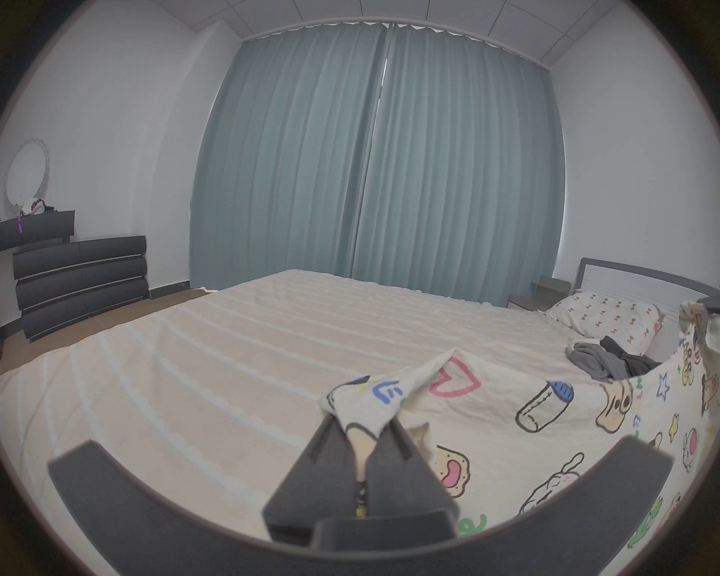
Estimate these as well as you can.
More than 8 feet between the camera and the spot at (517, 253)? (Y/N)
N.
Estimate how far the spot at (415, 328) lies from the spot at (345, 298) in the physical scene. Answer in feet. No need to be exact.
1
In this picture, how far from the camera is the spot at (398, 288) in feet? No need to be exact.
3
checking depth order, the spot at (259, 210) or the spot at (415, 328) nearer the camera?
spot at (415, 328)
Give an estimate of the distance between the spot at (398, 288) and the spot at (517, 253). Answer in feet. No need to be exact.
4
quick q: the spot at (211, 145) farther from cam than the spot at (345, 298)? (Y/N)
Y.
